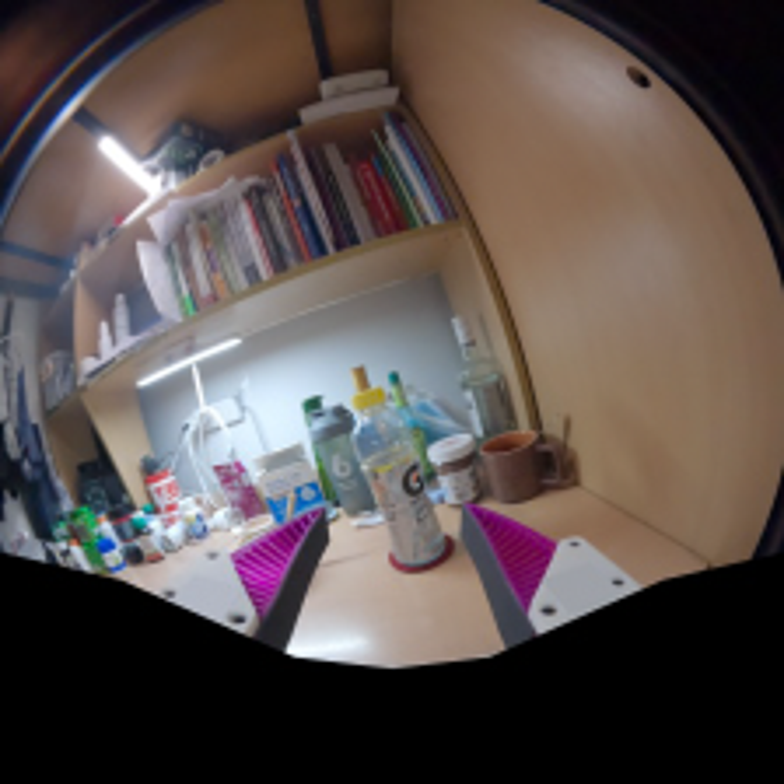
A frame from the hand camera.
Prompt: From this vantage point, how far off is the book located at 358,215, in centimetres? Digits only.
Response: 50.3

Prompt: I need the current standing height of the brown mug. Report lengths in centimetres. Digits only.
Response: 9.3

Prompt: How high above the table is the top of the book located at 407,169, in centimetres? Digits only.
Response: 75.0

